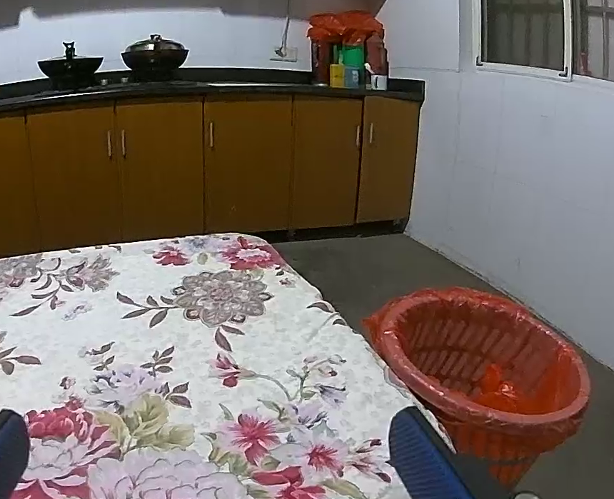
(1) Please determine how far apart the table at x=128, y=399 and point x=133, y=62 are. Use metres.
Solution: About 1.88 metres
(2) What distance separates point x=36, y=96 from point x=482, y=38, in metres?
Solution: About 2.07 metres
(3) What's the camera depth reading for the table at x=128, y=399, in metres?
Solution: About 0.35 metres
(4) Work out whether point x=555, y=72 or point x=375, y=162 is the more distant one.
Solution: Point x=375, y=162
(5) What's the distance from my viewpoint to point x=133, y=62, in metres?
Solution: About 1.80 metres
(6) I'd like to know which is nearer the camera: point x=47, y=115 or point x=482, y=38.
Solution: Point x=47, y=115
